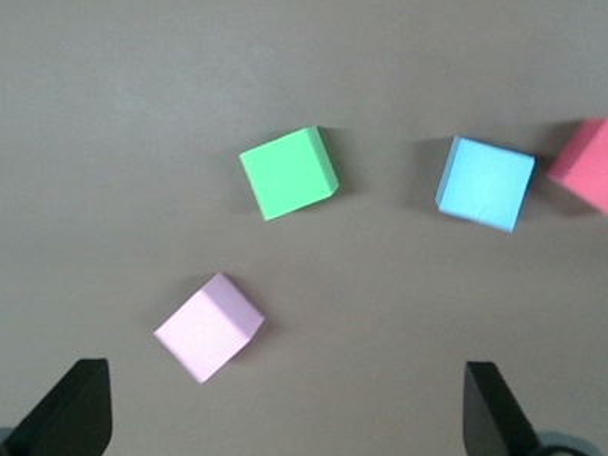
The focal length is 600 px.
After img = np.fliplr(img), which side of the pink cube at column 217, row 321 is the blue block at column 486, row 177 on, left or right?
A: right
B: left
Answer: B: left
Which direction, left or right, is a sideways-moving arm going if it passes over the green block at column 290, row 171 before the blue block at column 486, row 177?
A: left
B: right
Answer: B: right
